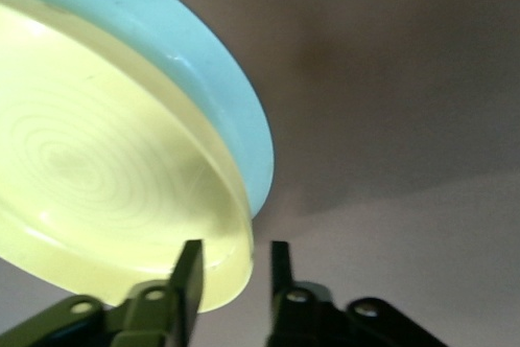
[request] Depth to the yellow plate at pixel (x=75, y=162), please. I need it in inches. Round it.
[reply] about 7 in
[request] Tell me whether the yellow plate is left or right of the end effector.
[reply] left
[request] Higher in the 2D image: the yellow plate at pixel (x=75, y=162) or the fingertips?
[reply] the yellow plate at pixel (x=75, y=162)
